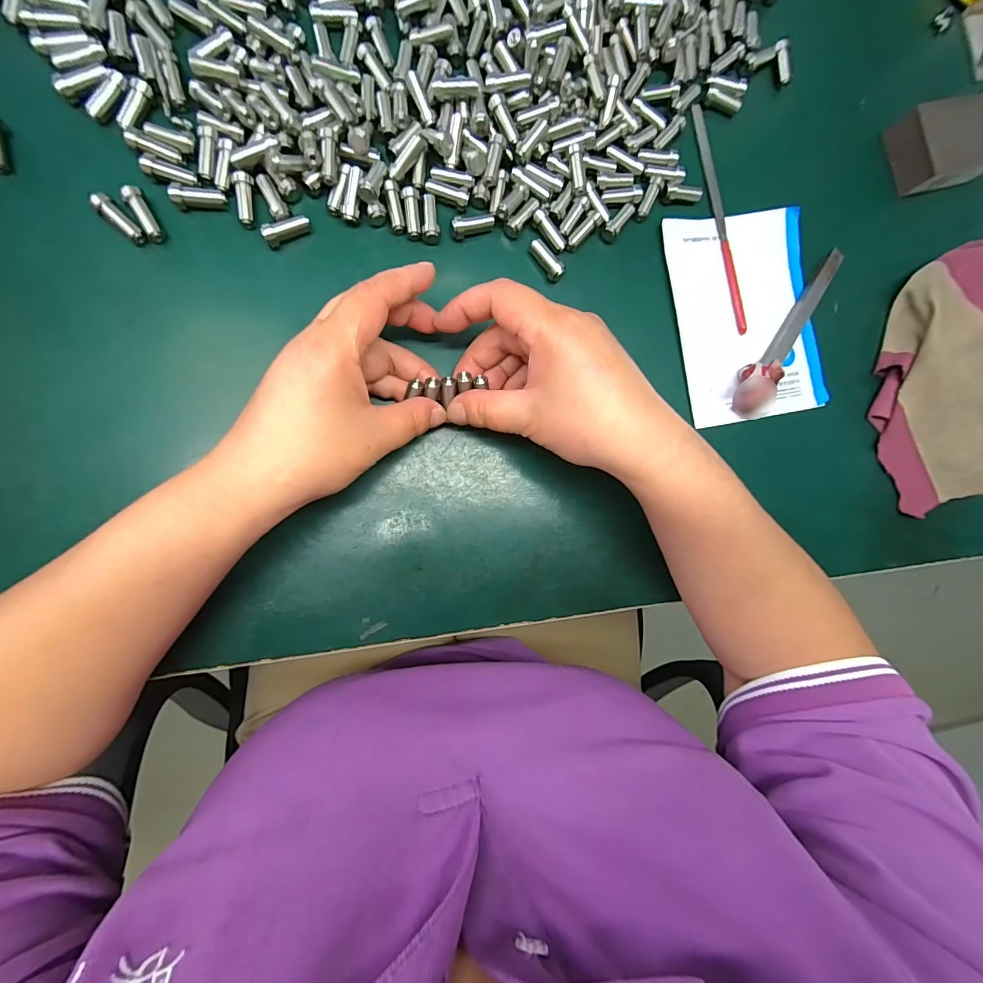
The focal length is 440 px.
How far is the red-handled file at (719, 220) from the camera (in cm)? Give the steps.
Endpoints: (694, 104), (744, 334)
True span ≈ 16.1 cm
Apparent span = √((744 - 694)² + (334 - 104)²) = 235 px
Depth = focal length × true span / apparent span = 440 × 16.1 / 235 = 30.1 cm
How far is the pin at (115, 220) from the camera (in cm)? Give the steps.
Endpoints: (91, 193), (142, 245)
True span ≈ 3.9 cm
Apparent span = √((142 - 91)² + (245 - 193)²) = 73 px
Depth = focal length × true span / apparent span = 440 × 3.9 / 73 = 23.5 cm
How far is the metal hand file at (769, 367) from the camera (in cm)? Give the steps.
Endpoints: (834, 248), (750, 418)
True span ≈ 12.8 cm
Apparent span = √((834 - 750)² + (418 - 248)²) = 190 px
Depth = focal length × true span / apparent span = 440 × 12.8 / 190 = 29.6 cm
